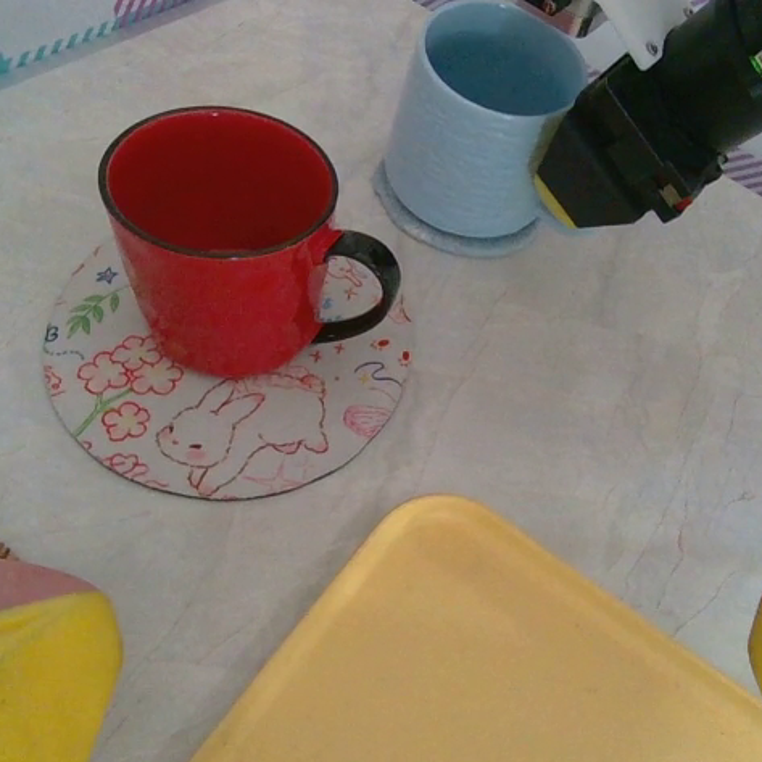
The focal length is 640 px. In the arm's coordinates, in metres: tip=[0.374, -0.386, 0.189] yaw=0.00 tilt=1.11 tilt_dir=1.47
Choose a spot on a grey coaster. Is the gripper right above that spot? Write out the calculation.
Grey coaster: at (438, 240)
Going straight down, the gripper lands at: (342, 760)
Error right in the image ≈ 0.035 m
Error up in the image ≈ 0.265 m
Image right, in the arm's axes = (cos(yaw), sin(yaw)) = (cos(0.00), sin(0.00)) = (1.000, 0.000)
Image up, in the arm's axes = (-sin(yaw), cos(yaw)) = (0.000, 1.000)
Move = error right * image right + error up * image up = 0.035 * (1.000, 0.000) + 0.265 * (0.000, 1.000) = (0.035, 0.265) m
Goal = tip + move = (0.374, -0.386) + (0.035, 0.265) = (0.409, -0.121) m
Length of the move = sqrt(0.035^2 + 0.265^2) = 0.267 m
Lined up (within 0.02 m)? 0.267 >= 0.02, so no
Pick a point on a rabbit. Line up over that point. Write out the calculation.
Rabbit: at (247, 443)
Going straight down, the gripper lands at: (342, 760)
Error right in the image ≈ -0.052 m
Error up in the image ≈ 0.120 m
Image right, in the arm's axes = (cos(yaw), sin(yaw)) = (cos(0.00), sin(0.00)) = (1.000, 0.000)
Image up, in the arm's axes = (-sin(yaw), cos(yaw)) = (0.000, 1.000)
Move = error right * image right + error up * image up = -0.052 * (1.000, 0.000) + 0.120 * (0.000, 1.000) = (-0.052, 0.120) m
Goal = tip + move = (0.374, -0.386) + (-0.052, 0.120) = (0.322, -0.266) m
Length of the move = sqrt((-0.052)^2 + 0.120^2) = 0.131 m
Already lined up (within 0.02 m)? 0.131 >= 0.02, so no
